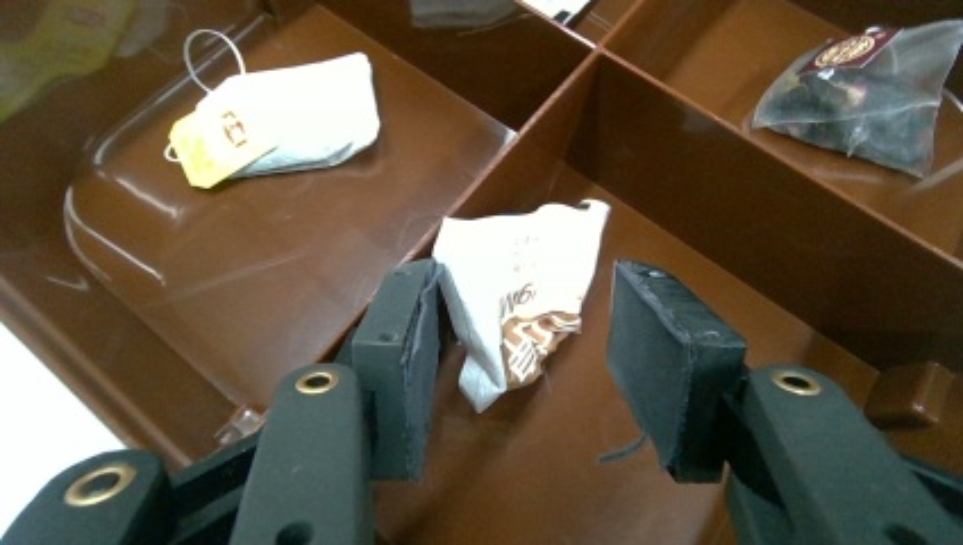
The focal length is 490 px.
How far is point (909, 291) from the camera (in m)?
0.120
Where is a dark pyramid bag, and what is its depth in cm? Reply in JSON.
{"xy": [868, 96], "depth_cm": 15.7}
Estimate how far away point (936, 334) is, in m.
0.124
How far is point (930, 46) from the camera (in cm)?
14.6
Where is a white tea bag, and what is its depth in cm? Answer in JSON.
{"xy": [300, 114], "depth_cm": 15.8}
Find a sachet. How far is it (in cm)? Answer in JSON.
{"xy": [516, 300], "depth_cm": 10.3}
